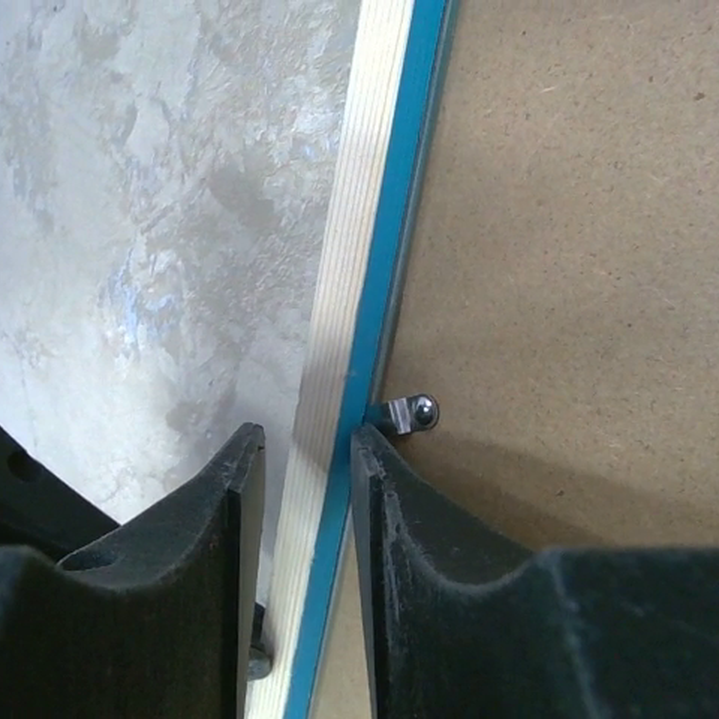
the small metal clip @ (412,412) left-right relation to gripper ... right
